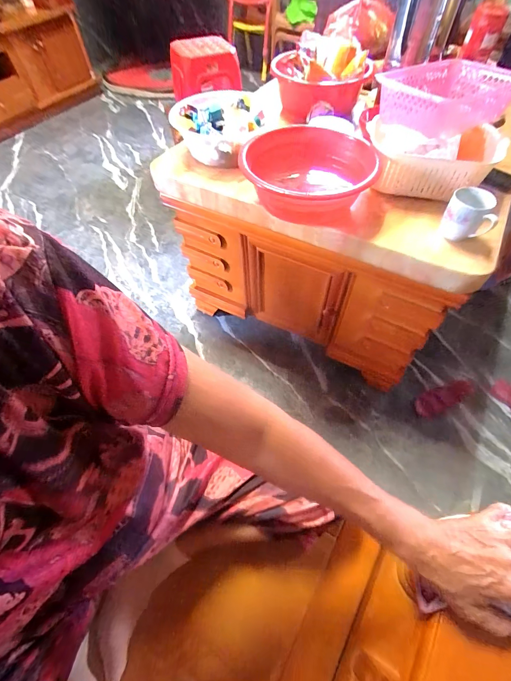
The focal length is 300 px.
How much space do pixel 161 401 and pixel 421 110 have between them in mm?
860

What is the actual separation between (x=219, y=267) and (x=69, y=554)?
955 millimetres

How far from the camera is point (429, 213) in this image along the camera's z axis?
0.767m

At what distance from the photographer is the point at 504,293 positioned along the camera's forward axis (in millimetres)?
1489

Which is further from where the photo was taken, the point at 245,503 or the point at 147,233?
the point at 147,233

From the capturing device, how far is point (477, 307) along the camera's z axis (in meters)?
1.538

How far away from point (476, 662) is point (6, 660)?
1.415 ft

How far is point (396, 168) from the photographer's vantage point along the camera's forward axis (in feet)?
2.419

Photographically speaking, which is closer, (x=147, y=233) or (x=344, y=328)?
(x=344, y=328)

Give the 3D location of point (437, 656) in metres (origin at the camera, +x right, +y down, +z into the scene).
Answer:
(0.176, 0.306, 0.250)

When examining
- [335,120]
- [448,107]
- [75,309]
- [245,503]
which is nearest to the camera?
[75,309]

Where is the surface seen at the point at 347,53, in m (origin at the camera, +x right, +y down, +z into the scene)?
(0.312, -0.943, 1.113)

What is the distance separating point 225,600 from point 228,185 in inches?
36.36

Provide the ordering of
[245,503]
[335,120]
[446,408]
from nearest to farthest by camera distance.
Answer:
[245,503] < [335,120] < [446,408]

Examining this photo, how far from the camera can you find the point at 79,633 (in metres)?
0.322

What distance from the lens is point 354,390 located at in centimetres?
111.4

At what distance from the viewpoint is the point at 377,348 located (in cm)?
93.3

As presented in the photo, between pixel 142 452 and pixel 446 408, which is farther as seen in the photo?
pixel 446 408

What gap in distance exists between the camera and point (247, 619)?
0.419 m

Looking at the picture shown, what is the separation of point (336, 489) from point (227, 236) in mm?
833

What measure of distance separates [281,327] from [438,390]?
0.623 m

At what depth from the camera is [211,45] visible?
6.327ft

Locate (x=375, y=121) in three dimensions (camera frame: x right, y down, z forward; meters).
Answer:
(0.315, -0.555, 0.840)
